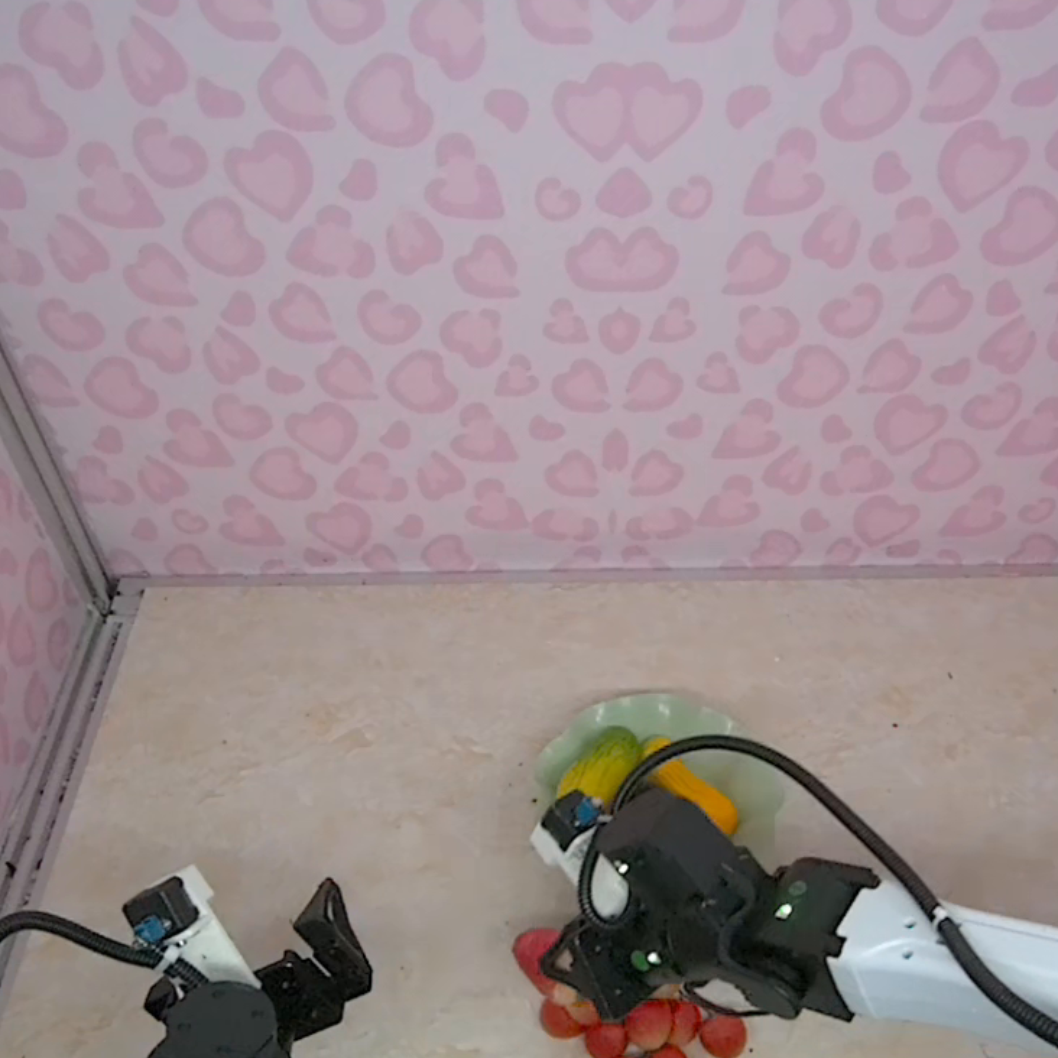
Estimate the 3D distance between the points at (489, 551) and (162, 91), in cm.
54.9
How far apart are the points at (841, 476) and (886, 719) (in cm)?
26.8
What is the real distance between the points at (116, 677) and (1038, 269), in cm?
100.4
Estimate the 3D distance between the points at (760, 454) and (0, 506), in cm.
78.0
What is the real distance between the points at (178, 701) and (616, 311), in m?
0.60
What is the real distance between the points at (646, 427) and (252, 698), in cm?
50.0
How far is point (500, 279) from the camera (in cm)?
100.0
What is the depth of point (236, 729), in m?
1.11
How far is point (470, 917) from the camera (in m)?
0.98
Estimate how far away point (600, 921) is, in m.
0.72
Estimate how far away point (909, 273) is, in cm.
99.5
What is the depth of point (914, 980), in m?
0.55
